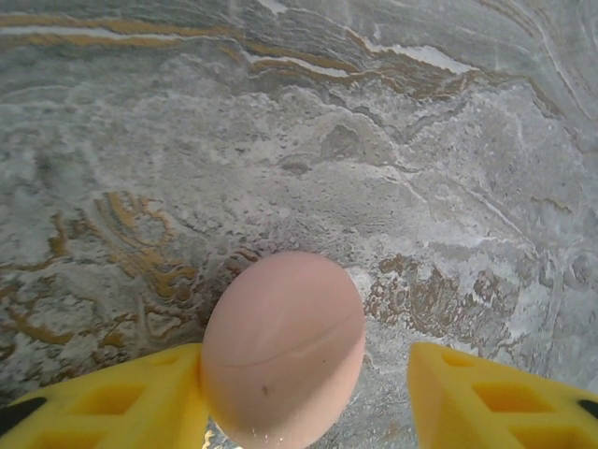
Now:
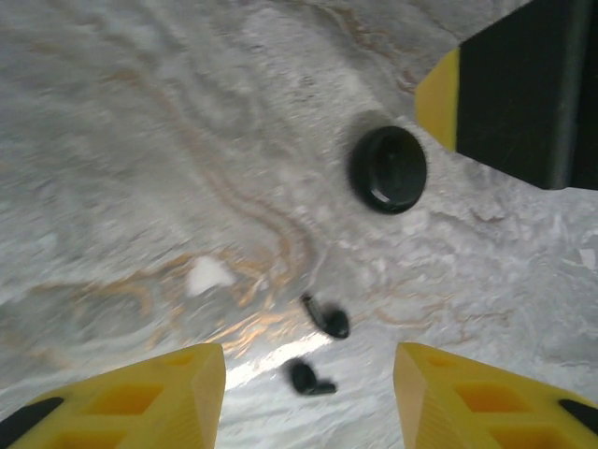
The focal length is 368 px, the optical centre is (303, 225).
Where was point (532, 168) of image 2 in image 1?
moved
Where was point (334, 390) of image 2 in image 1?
out of view
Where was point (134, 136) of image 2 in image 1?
out of view
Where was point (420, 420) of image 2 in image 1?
on the gripper
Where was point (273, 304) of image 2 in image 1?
out of view
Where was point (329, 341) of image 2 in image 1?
out of view
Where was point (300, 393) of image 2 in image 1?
out of view
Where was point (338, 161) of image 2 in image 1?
out of view
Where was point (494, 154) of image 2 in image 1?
moved
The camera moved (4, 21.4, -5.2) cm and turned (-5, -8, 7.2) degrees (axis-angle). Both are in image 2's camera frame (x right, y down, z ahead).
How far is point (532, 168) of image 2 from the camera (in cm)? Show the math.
Match in image 1: it moved, so can't triangulate
Depth by eye: about 11.5 cm
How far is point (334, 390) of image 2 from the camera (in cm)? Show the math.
Match in image 1: out of view, so can't triangulate
Depth by eye: about 20.5 cm
